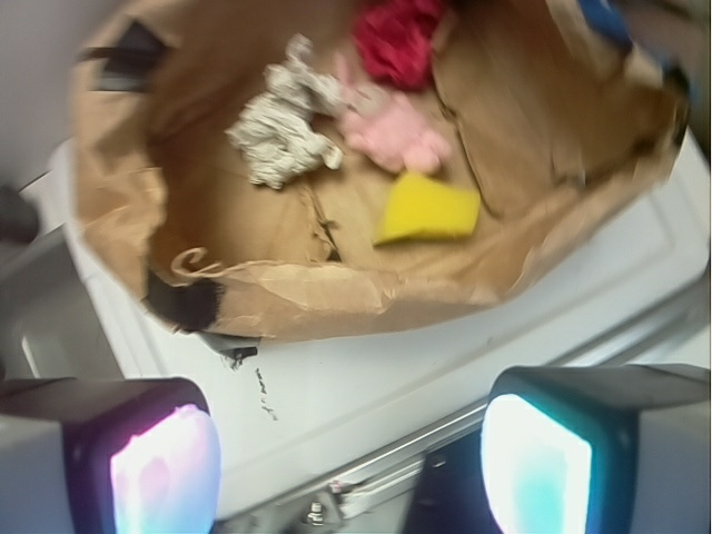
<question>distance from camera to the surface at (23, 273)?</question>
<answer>around 26.7 cm</answer>
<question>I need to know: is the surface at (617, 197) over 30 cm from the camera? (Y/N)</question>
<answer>N</answer>
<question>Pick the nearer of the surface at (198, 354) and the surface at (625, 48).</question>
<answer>the surface at (625, 48)</answer>
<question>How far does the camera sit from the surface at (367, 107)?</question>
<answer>around 21.3 cm</answer>
